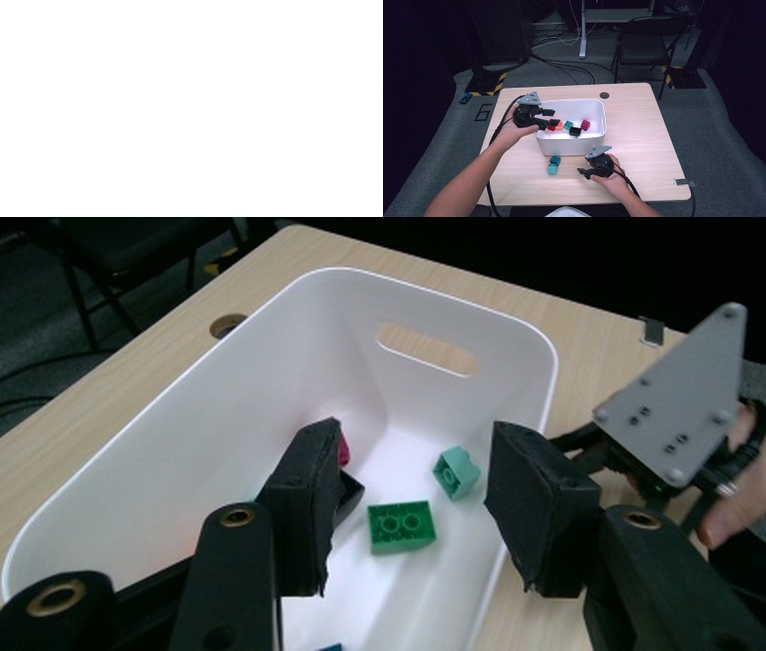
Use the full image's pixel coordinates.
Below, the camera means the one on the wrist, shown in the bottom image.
Question: How wide is the green brick at x=403, y=524, so I know how far to open the claw?
Answer: The green brick at x=403, y=524 has a width of 5 cm.

Question: How far does the mint brick at x=456, y=471 sit from the green brick at x=403, y=524?
Answer: The distance from the green brick at x=403, y=524 to the mint brick at x=456, y=471 is 6 cm.

